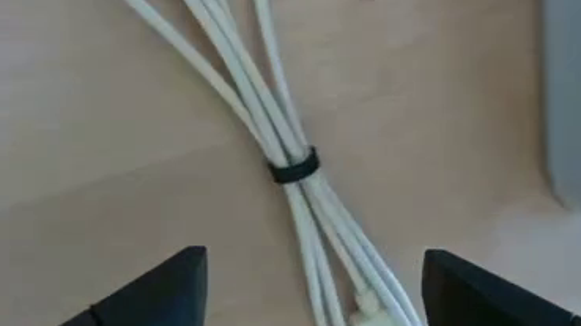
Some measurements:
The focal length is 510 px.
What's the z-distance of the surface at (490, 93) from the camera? 15.8cm
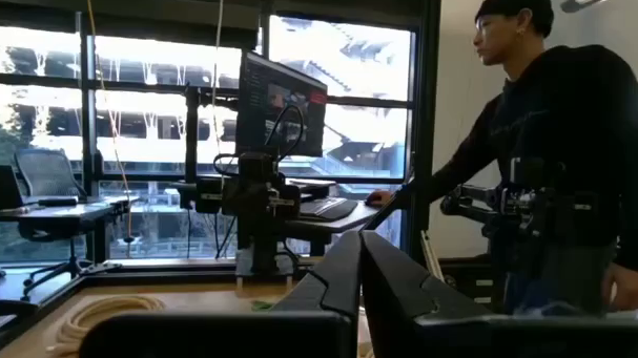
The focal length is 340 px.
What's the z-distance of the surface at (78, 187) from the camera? 303.7cm
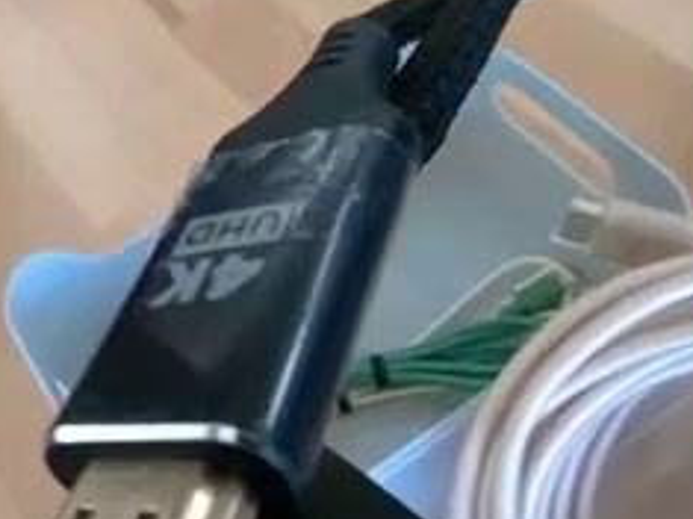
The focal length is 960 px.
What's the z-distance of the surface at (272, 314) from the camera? 8.4cm
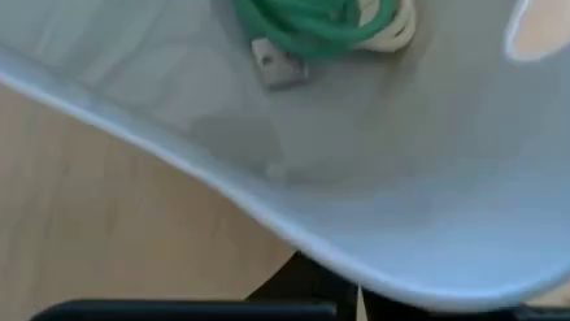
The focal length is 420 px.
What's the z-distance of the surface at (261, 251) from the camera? 11.4cm
